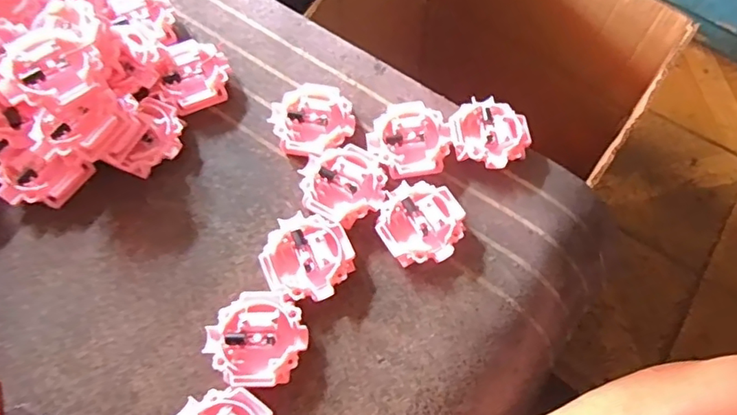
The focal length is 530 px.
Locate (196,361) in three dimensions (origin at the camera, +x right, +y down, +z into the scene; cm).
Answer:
(-9.8, 8.9, 31.5)

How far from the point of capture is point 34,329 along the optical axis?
0.329 m

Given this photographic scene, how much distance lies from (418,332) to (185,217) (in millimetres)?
166

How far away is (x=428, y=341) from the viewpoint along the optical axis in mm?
311

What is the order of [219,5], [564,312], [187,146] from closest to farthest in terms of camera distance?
[564,312], [187,146], [219,5]

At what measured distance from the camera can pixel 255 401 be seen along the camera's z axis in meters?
0.296

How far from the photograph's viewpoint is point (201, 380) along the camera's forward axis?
307 millimetres

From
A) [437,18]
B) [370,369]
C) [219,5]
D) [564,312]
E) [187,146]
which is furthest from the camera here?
[437,18]

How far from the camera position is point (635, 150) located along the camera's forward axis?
1.079m

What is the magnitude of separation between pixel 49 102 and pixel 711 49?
1.334 meters

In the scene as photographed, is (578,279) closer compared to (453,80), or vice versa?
(578,279)

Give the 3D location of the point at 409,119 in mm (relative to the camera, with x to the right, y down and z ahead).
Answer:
(29, -59, 359)

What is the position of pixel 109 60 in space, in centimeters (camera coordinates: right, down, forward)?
(-16.9, -9.7, 37.4)

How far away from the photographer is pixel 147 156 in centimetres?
35.9

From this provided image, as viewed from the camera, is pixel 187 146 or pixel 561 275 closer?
pixel 561 275

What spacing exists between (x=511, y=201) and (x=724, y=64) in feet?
3.795

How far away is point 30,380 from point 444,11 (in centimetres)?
75.8

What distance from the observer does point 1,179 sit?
358 mm

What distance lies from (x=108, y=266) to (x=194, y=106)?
120 mm

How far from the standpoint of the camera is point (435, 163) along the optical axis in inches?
13.79

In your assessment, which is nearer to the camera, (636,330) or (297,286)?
(297,286)

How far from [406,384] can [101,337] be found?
179 mm

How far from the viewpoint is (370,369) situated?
0.306 meters
